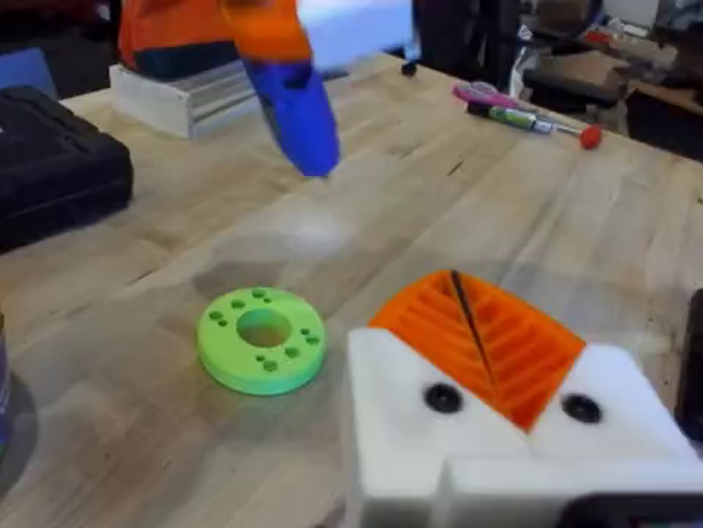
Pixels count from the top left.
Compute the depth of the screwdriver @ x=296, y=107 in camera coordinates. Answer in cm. 27.6 centimetres
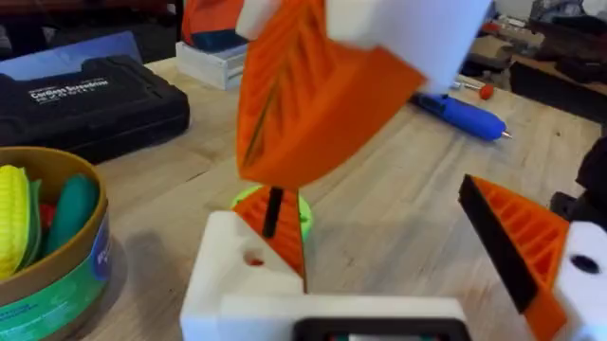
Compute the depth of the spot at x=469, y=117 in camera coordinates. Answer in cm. 60.5 centimetres
